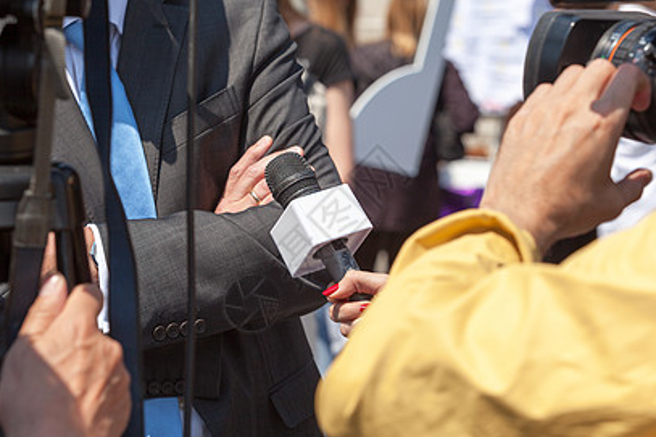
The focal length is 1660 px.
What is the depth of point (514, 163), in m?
1.57
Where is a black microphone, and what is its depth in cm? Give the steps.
Position in the image: (302, 186)
Endpoints: (278, 157), (363, 299)
Apparent size = √((363 - 278)² + (299 - 157)²) = 165 px
Physical size ≈ 18.2 cm
Depth = focal length × physical size / apparent size = 1660 × 18.2 / 165 = 183.1 cm
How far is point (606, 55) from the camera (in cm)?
158.4
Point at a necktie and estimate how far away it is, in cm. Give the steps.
Position in the image: (121, 142)
Endpoints: (79, 21), (147, 216)
Apparent size = √((147 - 79)² + (216 - 21)²) = 207 px
Physical size ≈ 24.9 cm
Depth = focal length × physical size / apparent size = 1660 × 24.9 / 207 = 199.7 cm
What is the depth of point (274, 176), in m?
1.84
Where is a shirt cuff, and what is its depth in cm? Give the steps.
Position in the image: (102, 276)
Endpoints: (94, 224), (107, 332)
Apparent size = √((107 - 94)² + (332 - 224)²) = 109 px
Physical size ≈ 12.4 cm
Depth = focal length × physical size / apparent size = 1660 × 12.4 / 109 = 188.8 cm
